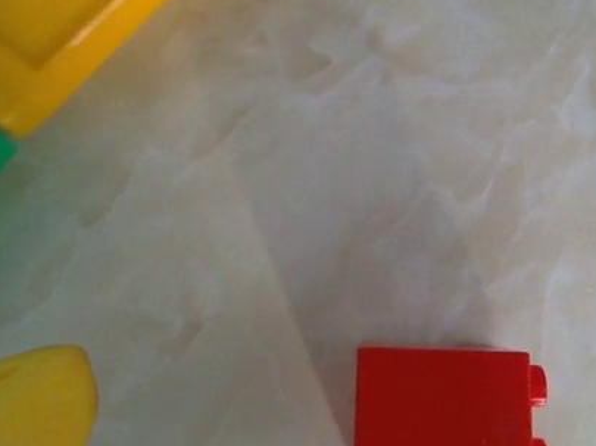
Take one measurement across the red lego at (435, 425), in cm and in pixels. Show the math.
Physical size ~ 3.8 cm
Edges: (355, 423), (532, 428)
Apparent size = sqrt((532 - 355)**2 + (428 - 423)**2) = 177 px
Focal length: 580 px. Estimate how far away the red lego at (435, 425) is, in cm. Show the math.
Distance = focal length * physical size / apparent size = 580 * 3.8 / 177 = 12.5 cm
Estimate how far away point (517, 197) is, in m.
0.17
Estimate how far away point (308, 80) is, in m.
0.18
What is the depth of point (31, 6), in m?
0.13
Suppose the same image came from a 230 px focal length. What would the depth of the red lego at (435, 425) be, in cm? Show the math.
Distance = focal length * physical size / apparent size = 230 * 3.8 / 177 = 4.9 cm
